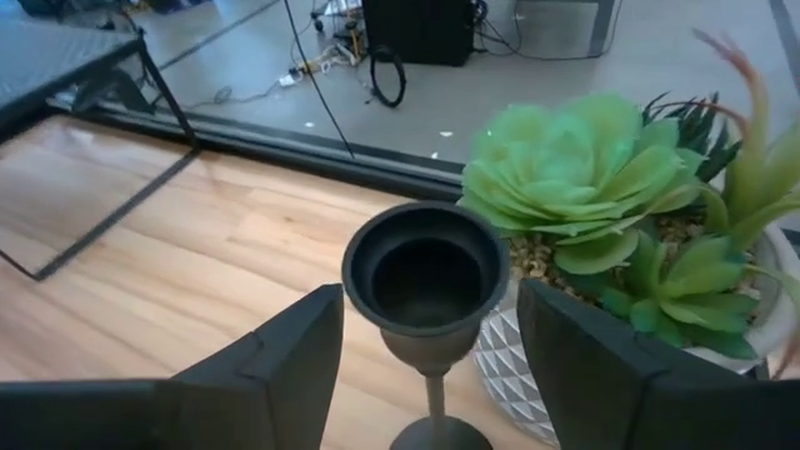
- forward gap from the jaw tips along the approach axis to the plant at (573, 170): 2.8 in.
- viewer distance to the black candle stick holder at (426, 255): 3.8 in.
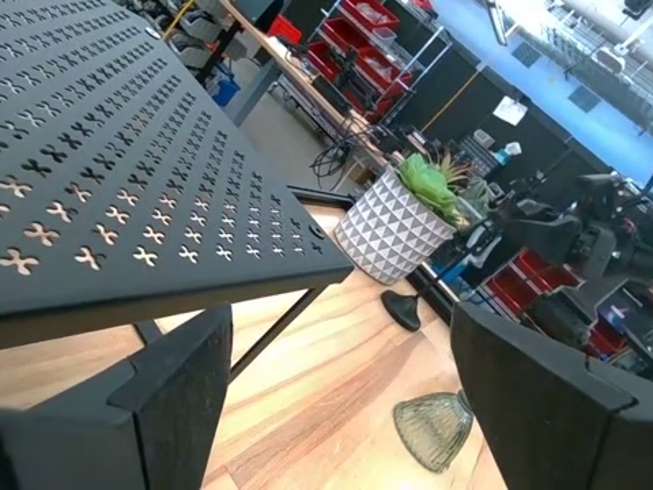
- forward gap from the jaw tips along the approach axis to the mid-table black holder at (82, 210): 0.5 in.
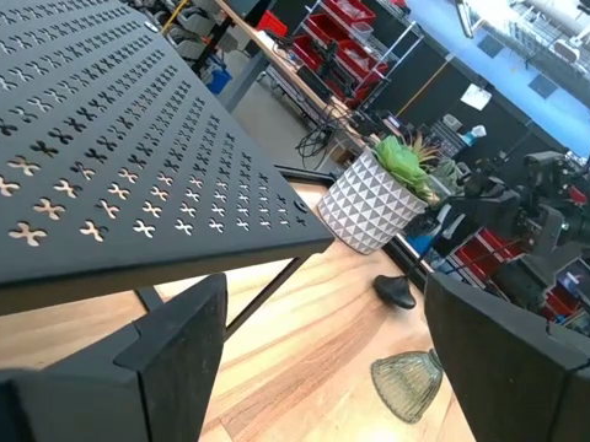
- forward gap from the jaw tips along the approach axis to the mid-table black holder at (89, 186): 0.6 in.
